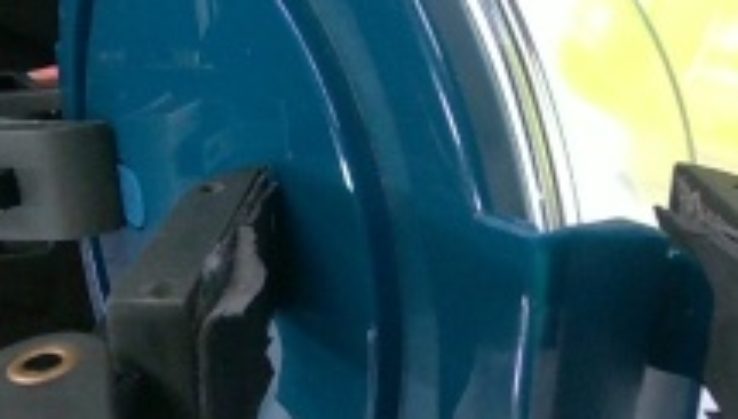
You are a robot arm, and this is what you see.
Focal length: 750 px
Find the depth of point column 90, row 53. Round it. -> Looks like 18 centimetres.
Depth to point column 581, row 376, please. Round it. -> Around 7 centimetres.
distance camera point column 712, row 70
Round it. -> Roughly 23 centimetres.
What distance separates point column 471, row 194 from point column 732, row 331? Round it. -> That's roughly 3 centimetres.
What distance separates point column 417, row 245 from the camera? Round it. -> The depth is 8 centimetres.
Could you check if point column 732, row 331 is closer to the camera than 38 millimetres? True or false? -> false
